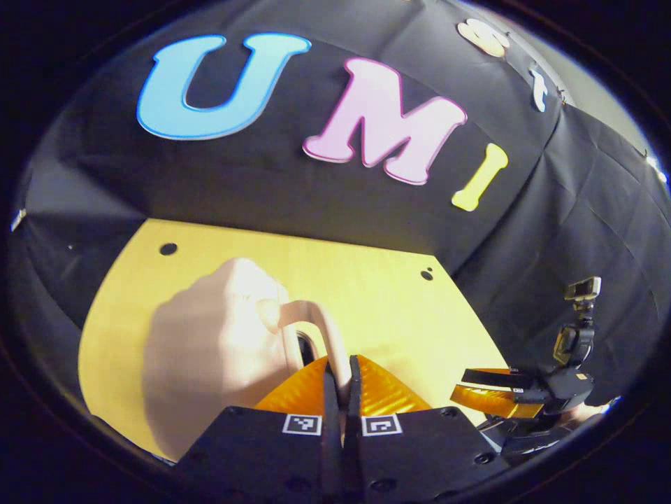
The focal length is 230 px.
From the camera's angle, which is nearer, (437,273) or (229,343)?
(229,343)

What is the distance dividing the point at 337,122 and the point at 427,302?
643 mm

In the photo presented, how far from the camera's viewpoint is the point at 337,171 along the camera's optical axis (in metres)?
0.502

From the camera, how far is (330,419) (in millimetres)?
63

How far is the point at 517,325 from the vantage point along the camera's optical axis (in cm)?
69.1

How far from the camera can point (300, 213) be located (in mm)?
588

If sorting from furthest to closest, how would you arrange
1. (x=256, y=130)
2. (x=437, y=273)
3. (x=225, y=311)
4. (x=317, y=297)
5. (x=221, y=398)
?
(x=437, y=273), (x=317, y=297), (x=256, y=130), (x=225, y=311), (x=221, y=398)

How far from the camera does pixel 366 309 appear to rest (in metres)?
0.586

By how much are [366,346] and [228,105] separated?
0.670 metres

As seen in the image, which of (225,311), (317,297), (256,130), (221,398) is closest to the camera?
(221,398)

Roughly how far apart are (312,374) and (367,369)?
0.101 feet

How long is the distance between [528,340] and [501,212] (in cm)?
63.0

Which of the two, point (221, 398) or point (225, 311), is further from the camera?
point (225, 311)

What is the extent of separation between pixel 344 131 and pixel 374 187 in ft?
0.631

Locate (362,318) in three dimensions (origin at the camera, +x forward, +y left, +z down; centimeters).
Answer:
(55.8, -6.8, 19.3)

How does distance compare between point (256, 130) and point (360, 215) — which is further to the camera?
point (360, 215)

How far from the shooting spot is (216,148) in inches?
15.58

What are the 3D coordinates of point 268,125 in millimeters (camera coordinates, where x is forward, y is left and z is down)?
(382, 143, -294)

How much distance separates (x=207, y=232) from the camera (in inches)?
22.66

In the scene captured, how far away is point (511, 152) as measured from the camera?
52.6cm

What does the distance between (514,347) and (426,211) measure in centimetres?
77.9

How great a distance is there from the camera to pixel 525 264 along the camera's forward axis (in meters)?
0.752

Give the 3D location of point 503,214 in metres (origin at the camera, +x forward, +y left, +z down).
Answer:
(0.731, -0.687, -0.182)
